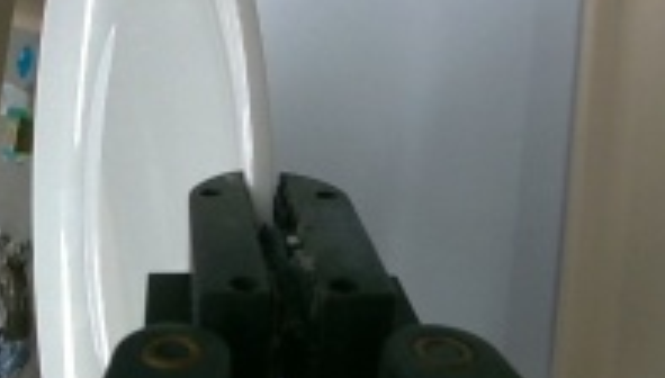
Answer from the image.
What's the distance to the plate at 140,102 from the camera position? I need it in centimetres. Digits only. 20.0
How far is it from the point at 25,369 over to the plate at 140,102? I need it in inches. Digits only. 74.8
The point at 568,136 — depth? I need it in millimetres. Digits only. 214
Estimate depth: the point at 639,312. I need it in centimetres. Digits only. 19.2
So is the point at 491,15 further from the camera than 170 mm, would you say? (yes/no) yes
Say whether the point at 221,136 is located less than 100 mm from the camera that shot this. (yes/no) no
